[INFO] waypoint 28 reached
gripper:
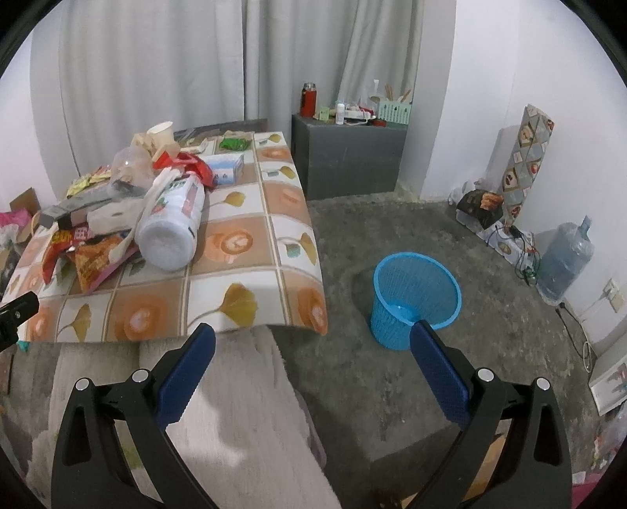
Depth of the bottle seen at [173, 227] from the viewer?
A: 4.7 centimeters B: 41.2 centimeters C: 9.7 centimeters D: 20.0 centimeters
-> D
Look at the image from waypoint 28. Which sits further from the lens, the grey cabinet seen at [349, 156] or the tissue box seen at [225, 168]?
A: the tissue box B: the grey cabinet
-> B
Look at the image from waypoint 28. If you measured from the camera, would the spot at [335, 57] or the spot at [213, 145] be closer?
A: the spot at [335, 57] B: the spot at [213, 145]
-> B
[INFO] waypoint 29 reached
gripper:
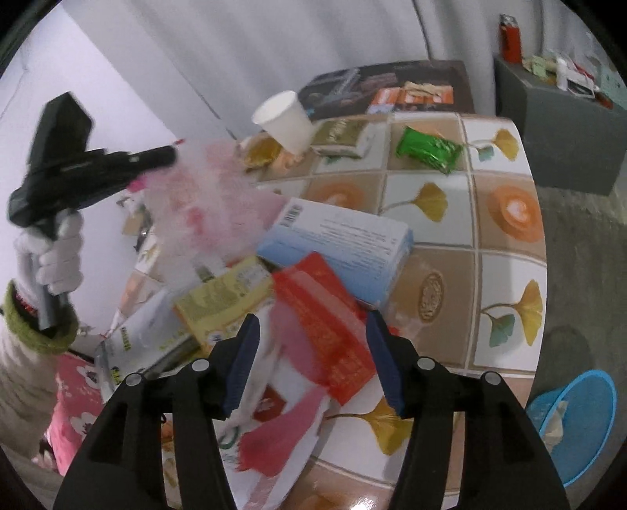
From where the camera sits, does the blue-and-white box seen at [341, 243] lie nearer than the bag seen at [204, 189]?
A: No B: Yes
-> A
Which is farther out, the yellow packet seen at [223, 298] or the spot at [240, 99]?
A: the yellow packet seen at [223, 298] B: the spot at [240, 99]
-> B
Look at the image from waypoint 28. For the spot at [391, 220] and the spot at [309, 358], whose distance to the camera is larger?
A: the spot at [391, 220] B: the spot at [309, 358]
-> A
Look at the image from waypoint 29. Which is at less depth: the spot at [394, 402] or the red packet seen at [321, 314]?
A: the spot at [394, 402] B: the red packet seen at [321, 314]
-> A
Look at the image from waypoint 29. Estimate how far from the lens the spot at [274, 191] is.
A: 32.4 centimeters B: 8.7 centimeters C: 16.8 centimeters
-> A
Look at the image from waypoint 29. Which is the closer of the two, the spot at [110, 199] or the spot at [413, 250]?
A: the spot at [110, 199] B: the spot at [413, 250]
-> B
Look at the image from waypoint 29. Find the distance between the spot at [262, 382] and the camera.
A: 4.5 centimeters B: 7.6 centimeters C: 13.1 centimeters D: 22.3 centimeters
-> C
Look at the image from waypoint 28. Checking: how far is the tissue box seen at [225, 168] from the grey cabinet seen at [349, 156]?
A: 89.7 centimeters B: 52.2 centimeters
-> A
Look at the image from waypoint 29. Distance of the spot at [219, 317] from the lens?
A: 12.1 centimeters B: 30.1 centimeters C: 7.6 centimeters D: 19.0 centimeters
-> D
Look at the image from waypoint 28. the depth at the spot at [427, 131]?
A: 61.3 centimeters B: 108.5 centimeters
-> B
